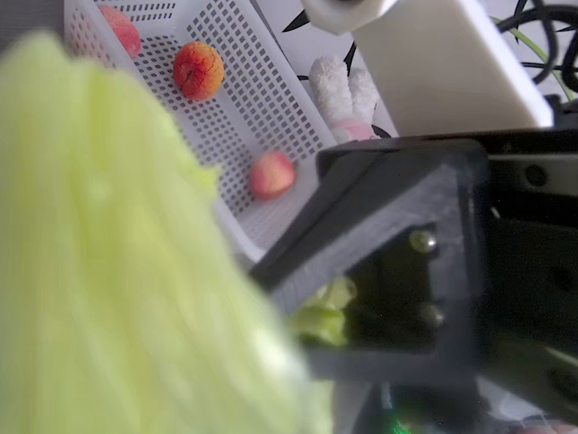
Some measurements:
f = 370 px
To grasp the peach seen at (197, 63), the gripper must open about 6.5 cm.
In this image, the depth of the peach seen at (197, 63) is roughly 46.1 cm.
